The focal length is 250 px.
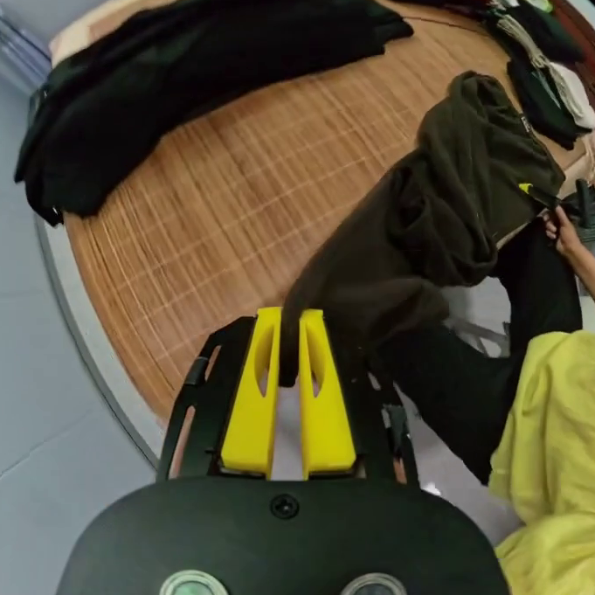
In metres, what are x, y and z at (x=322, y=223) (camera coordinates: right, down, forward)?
(0.047, -0.136, 0.442)

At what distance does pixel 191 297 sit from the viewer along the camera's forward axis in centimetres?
41.3

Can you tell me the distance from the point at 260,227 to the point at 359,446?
416mm

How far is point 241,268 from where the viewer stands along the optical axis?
42.6cm

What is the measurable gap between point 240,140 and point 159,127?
0.561 ft

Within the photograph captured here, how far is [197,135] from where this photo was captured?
421 millimetres

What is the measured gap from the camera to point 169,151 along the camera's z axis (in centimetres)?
41.5

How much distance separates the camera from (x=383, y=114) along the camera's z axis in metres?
0.462

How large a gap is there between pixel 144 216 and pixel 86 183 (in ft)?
0.455

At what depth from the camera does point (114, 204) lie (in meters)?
0.394

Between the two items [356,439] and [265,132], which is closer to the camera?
[356,439]

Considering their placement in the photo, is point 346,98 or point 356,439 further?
point 346,98

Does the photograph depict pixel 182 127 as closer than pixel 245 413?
No

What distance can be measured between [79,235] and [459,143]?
2.722ft

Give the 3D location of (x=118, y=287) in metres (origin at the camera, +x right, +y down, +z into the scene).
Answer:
(-0.335, -0.023, 0.390)

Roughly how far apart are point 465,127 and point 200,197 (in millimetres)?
611

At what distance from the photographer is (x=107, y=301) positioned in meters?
0.372

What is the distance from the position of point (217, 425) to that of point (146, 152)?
1.809ft

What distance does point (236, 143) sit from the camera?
1.412 feet

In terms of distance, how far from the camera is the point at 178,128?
1.367 feet

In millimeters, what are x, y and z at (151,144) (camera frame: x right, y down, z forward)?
(-291, -319, 397)
